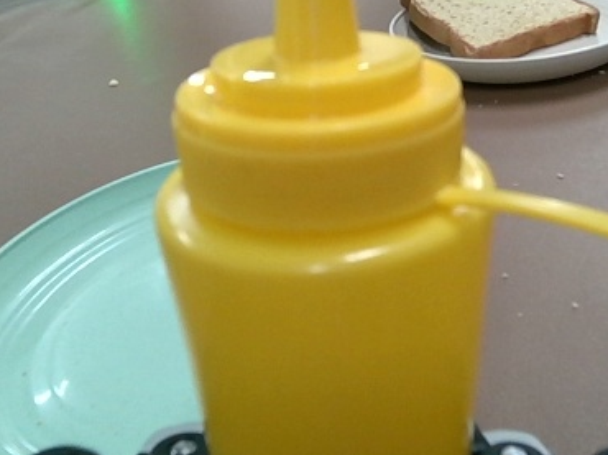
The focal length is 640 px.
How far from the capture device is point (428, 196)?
80 mm

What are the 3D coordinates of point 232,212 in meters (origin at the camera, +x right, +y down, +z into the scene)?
(-0.009, -0.002, 0.081)

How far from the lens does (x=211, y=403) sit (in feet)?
0.32

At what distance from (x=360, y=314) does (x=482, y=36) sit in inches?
15.52

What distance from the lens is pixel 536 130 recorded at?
353mm

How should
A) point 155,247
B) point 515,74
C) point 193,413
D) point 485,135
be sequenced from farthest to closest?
point 515,74, point 485,135, point 155,247, point 193,413

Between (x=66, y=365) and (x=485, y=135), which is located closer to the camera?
(x=66, y=365)

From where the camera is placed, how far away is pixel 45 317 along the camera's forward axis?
29.5cm

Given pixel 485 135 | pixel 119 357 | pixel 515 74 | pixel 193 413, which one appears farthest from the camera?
pixel 515 74

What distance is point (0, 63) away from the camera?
0.70 metres

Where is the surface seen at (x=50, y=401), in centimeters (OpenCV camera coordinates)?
(-9.2, 6.4, 25.6)

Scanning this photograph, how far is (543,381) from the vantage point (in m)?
0.22

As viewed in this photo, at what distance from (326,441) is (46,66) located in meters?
0.65

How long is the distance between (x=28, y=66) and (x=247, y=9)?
0.23 m

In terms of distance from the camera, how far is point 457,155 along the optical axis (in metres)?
0.08

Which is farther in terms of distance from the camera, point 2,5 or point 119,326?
point 2,5

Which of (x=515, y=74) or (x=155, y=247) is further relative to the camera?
(x=515, y=74)

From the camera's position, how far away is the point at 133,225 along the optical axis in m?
0.33

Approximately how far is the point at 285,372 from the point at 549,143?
0.975ft

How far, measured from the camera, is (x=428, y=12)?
1.517 ft

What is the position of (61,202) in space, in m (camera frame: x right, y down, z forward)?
(-0.145, -0.016, 0.407)
